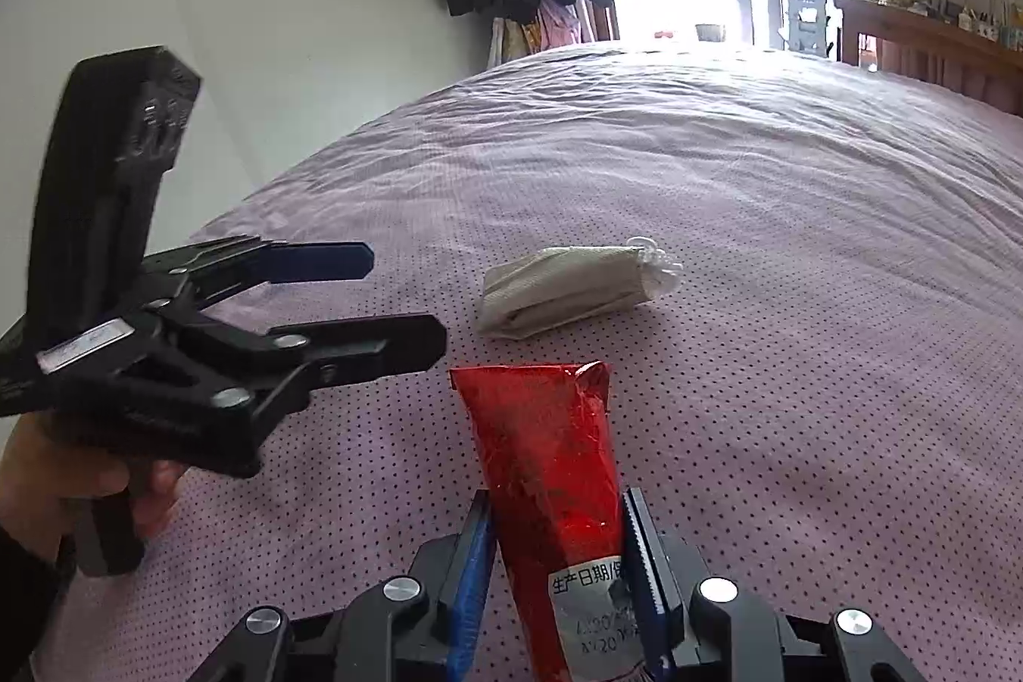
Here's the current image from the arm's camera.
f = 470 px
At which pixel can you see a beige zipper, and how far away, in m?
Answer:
I can't answer that: there isn't a beige zipper in the photo.
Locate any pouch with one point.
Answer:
(572, 296)
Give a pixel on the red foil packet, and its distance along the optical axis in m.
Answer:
(547, 453), 0.107 m
